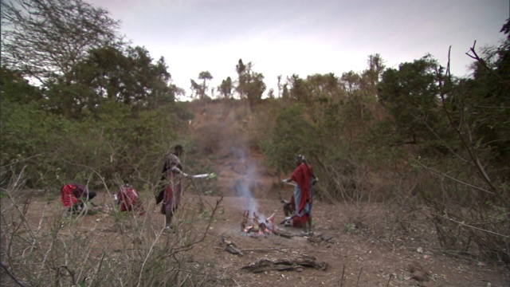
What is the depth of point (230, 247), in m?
4.461
